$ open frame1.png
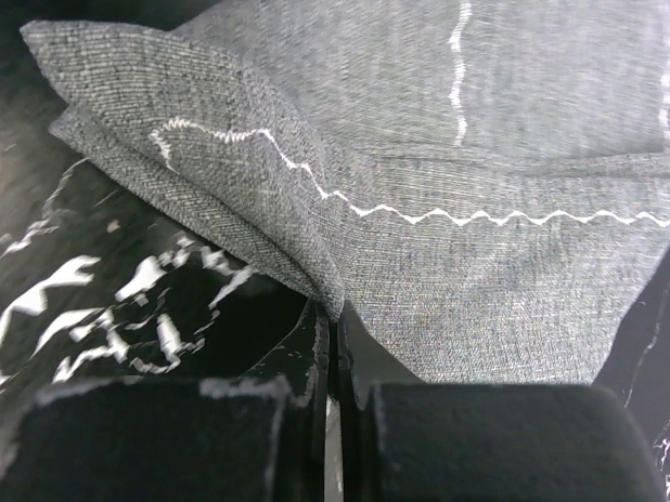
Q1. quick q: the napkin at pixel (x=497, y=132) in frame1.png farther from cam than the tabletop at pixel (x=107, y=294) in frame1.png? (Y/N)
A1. Y

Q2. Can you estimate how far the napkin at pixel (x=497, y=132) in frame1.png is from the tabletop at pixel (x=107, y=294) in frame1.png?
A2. roughly 16cm

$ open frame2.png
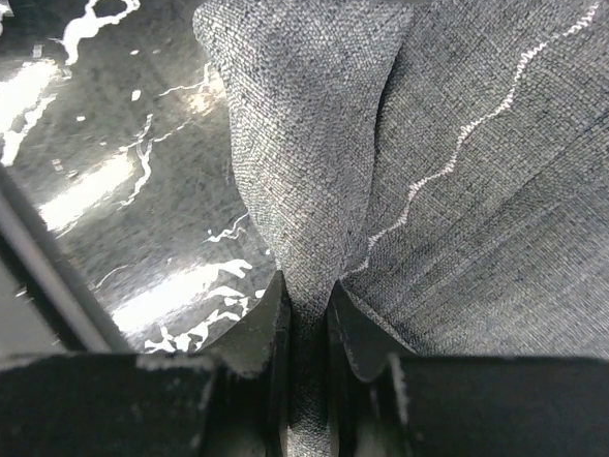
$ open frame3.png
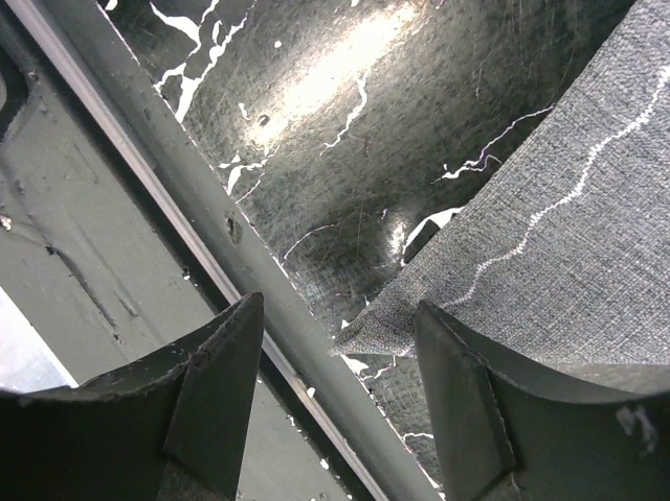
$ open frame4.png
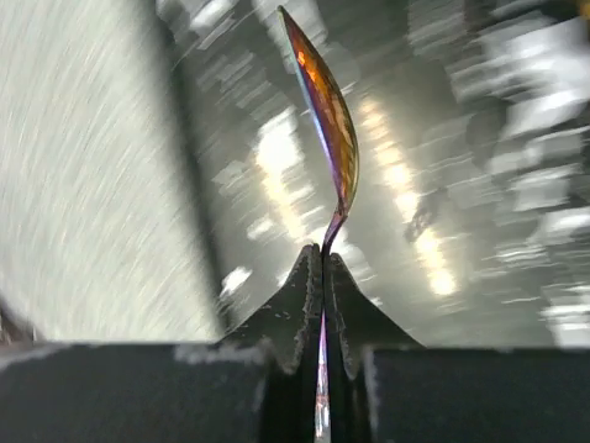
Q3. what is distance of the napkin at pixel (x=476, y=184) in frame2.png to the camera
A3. roughly 12cm

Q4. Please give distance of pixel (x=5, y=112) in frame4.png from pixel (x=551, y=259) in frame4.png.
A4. roughly 34cm

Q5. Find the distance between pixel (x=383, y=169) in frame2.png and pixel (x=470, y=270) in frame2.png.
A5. roughly 5cm

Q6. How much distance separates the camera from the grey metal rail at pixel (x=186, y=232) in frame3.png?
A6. roughly 18cm

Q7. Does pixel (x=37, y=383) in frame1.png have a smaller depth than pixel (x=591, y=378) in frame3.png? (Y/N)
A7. Y

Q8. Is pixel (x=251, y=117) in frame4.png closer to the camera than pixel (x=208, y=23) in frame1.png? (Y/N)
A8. N

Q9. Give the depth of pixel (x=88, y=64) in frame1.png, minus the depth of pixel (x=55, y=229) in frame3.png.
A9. -10cm

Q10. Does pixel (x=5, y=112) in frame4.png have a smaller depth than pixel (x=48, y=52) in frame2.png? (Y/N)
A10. N

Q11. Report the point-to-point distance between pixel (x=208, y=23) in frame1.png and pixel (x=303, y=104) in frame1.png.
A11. roughly 4cm

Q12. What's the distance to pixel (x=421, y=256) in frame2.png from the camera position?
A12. roughly 14cm

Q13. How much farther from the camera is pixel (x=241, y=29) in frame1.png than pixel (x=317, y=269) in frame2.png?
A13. 3cm

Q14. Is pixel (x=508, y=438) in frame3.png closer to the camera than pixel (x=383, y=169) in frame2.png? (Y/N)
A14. Y

